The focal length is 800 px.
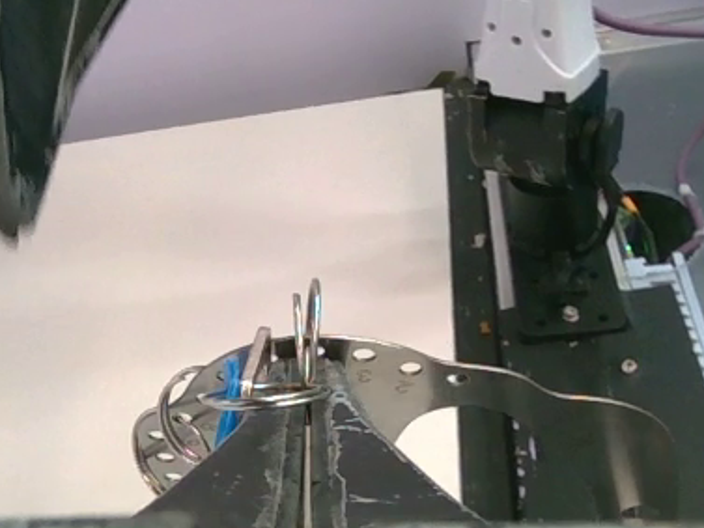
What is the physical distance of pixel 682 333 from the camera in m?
0.525

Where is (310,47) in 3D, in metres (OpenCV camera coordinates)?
(-0.045, -0.229, 0.854)

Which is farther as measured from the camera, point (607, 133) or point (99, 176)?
point (99, 176)

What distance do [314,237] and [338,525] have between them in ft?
1.975

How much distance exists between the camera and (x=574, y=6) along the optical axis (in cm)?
45.3

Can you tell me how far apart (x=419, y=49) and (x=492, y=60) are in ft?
1.252

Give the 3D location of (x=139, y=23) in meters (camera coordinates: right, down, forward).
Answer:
(-0.224, -0.253, 0.838)

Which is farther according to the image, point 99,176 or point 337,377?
point 99,176

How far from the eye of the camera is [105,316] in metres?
0.655

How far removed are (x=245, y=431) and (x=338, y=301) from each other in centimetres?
51.0

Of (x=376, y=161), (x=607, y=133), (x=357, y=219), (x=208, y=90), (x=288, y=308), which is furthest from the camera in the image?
(x=208, y=90)

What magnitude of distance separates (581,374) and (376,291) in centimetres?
16.8

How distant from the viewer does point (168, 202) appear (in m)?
0.756

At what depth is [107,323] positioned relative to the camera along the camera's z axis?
25.46 inches

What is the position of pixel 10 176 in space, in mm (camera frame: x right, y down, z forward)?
(-49, -13, 113)

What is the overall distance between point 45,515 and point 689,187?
52.5cm

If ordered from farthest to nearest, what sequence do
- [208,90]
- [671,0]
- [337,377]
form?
[208,90], [671,0], [337,377]

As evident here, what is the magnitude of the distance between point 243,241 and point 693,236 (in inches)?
13.94

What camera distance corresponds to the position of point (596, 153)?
506 millimetres

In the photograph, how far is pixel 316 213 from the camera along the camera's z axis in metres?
0.699

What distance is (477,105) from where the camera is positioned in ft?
1.674

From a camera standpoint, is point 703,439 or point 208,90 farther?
point 208,90

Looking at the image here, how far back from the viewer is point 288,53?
2.820 feet
